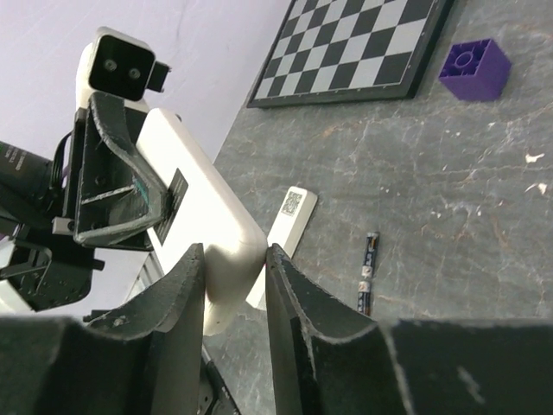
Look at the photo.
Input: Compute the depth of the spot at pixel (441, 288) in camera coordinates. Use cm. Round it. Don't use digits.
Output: Thirty centimetres.
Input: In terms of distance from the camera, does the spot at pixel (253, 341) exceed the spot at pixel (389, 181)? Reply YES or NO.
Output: YES.
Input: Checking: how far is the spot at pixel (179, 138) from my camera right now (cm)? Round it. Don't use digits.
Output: Nineteen centimetres.
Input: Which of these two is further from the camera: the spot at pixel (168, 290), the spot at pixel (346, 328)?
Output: The spot at pixel (168, 290).
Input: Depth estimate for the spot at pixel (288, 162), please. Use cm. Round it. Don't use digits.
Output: Fifty-two centimetres.
